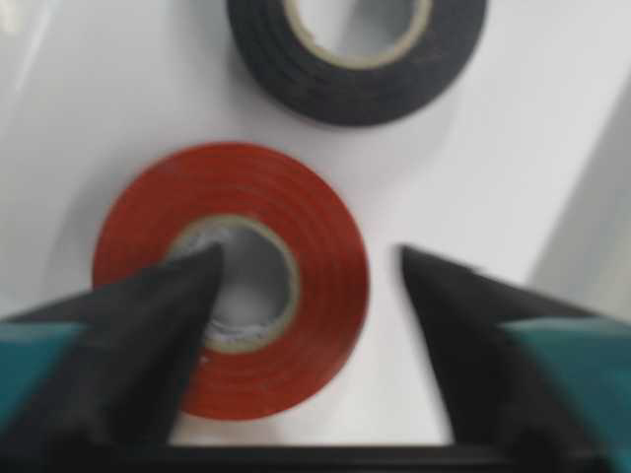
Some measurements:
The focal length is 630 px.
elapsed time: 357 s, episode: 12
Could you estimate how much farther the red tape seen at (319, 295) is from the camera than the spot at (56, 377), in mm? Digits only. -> 70
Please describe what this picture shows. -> A blurry close-up from above shows two rolls of tape, one red and one black, on a pale surface, with dark gripper fingers reaching in from the bottom.
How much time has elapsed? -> 357 s
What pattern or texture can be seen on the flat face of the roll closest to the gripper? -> It has a smooth, slightly shiny surface with faint circular rings around its centre.
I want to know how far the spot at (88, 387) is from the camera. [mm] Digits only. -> 89
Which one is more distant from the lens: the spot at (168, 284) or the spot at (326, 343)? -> spot at (326, 343)
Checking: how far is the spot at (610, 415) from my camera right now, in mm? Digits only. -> 89
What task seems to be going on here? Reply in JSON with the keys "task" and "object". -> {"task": "reaching to grasp", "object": "red roll of tape"}
